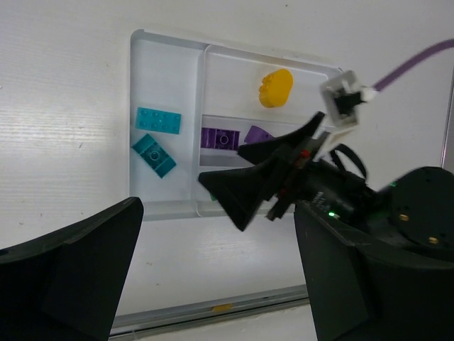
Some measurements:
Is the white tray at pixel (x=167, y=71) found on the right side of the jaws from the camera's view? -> no
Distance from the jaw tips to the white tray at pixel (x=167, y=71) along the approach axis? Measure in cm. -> 30.5 cm
